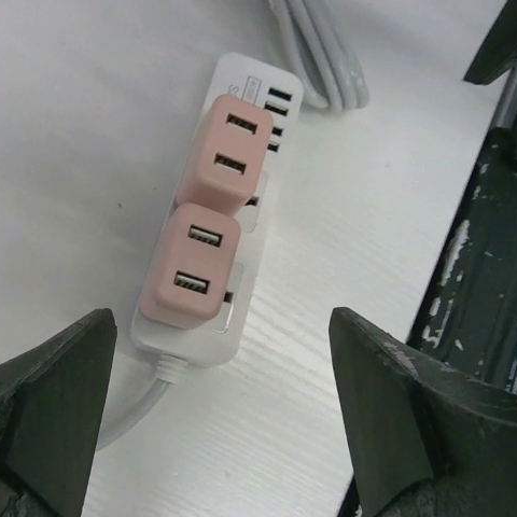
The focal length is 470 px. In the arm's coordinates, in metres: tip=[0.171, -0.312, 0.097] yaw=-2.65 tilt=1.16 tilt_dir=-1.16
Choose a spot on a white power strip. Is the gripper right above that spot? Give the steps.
White power strip: at (206, 345)
Going straight down, the gripper lands at: (211, 328)
Error right in the image ~ 0.003 m
Error up in the image ~ -0.004 m
Image right, in the arm's axes = (cos(yaw), sin(yaw)) = (cos(-2.65), sin(-2.65)) = (-0.882, -0.472)
Image up, in the arm's axes = (-sin(yaw), cos(yaw)) = (0.472, -0.882)
Move = error right * image right + error up * image up = 0.003 * (-0.882, -0.472) + (-0.004) * (0.472, -0.882) = (-0.005, 0.002) m
Goal = tip + move = (0.171, -0.312) + (-0.005, 0.002) = (0.166, -0.310) m
Distance to move = sqrt((-0.005)**2 + 0.002**2) = 0.005 m
Lined up (within 0.02 m)? 0.005 < 0.02, so yes
